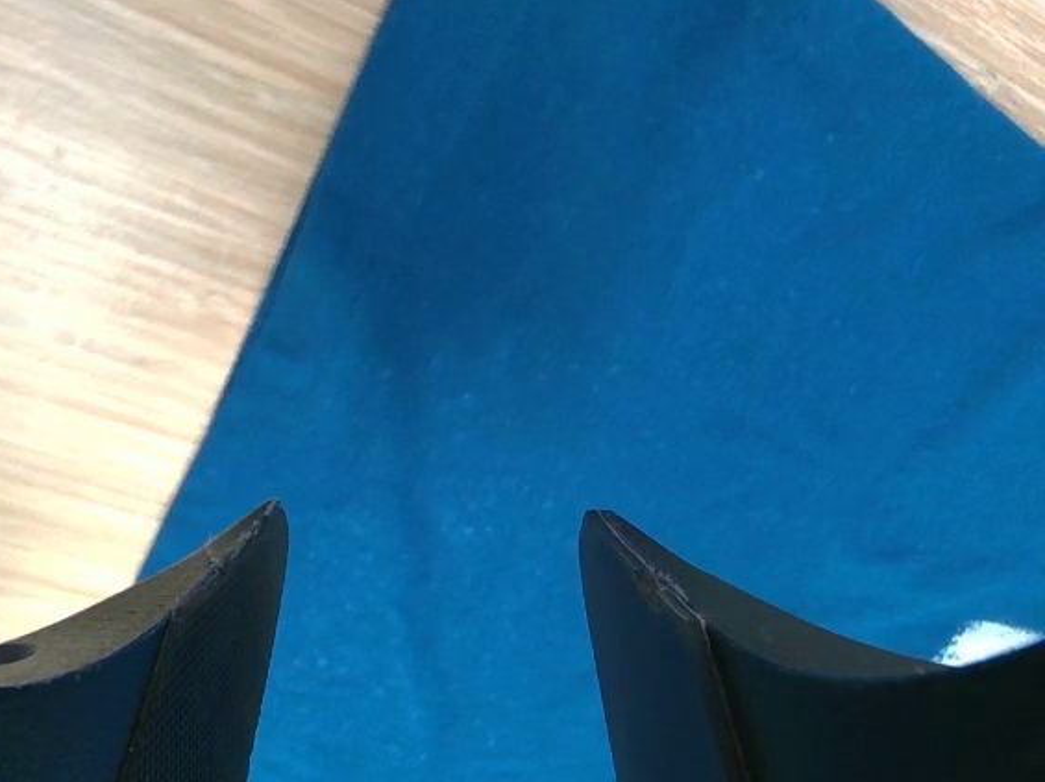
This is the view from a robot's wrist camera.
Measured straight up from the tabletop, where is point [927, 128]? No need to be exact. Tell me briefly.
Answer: It's 0 centimeters up.
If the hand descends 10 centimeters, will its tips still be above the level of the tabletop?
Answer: no
